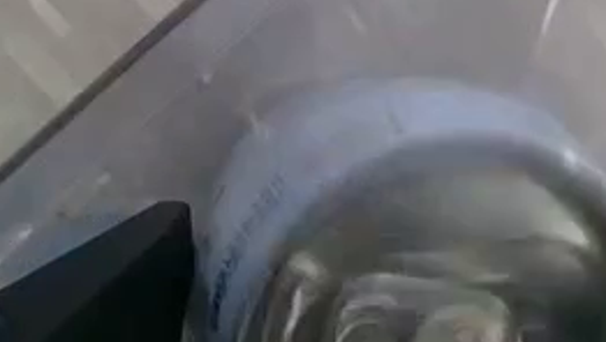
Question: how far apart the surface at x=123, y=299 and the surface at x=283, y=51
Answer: About 0.135 m apart.

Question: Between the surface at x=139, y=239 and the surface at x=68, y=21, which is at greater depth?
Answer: The surface at x=68, y=21 is the farther one.

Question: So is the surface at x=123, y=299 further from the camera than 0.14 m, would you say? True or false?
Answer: False.

